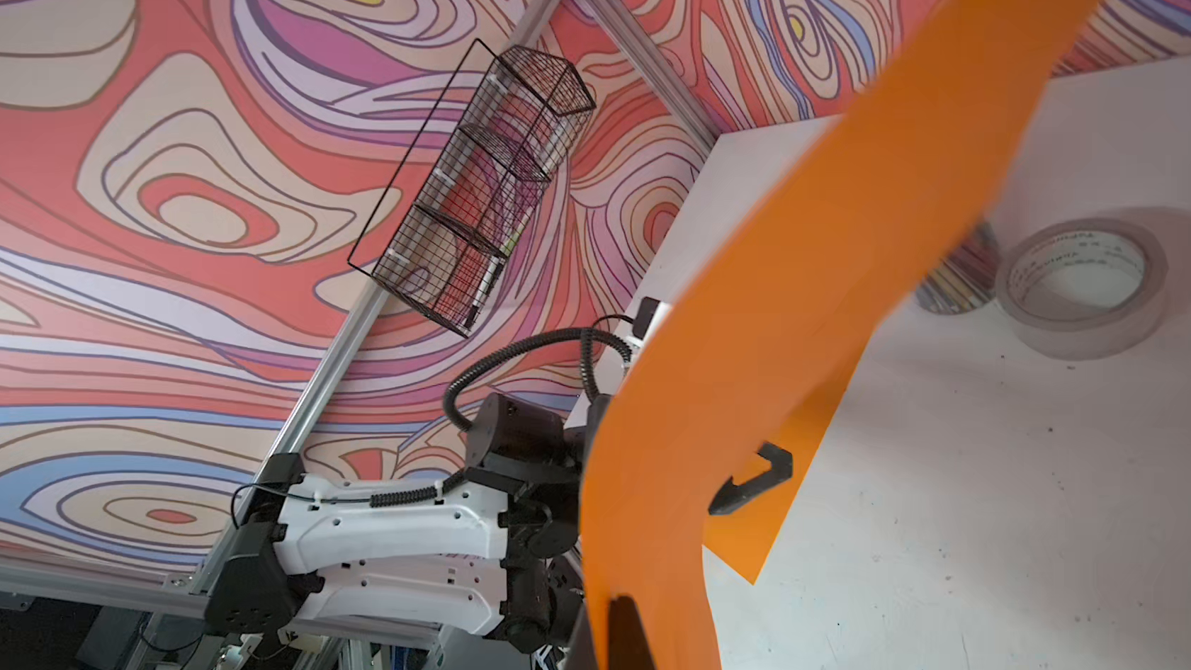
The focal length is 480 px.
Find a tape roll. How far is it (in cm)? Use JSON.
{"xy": [1080, 277], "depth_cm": 41.1}
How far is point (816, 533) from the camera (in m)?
0.477
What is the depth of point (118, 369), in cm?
57.7
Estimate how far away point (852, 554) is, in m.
0.446
